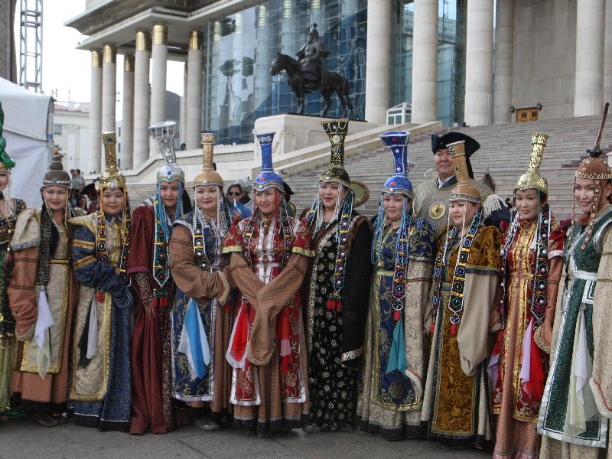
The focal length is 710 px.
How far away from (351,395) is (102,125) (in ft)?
142

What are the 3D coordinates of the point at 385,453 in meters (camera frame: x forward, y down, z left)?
(4.62, 1.45, -0.52)

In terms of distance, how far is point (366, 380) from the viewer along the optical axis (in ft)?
16.5

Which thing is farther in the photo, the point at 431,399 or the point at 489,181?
the point at 489,181

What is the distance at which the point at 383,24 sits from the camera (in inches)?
1050

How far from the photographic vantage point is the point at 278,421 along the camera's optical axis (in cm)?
493

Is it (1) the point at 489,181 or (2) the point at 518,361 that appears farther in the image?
(1) the point at 489,181

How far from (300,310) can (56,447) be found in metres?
1.86

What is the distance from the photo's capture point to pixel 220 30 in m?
40.7

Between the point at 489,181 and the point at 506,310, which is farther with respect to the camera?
the point at 489,181

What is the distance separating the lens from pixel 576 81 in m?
22.1

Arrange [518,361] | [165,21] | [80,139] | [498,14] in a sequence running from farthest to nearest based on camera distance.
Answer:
[80,139]
[165,21]
[498,14]
[518,361]

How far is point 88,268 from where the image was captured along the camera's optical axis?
505 cm

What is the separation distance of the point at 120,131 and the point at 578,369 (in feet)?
180

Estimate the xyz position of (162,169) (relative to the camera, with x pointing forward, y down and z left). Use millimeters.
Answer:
(5391, -456, 1089)

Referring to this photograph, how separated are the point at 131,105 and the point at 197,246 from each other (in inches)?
1743

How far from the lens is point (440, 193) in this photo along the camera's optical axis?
224 inches

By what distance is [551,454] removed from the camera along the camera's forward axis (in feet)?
13.6

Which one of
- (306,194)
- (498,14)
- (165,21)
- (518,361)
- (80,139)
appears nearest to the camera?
(518,361)

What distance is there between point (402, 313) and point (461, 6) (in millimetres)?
29450

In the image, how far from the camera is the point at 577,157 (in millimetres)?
14297

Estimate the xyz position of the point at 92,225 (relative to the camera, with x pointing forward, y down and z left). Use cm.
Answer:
(521, -3, 157)

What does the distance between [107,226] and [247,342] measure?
1.39m
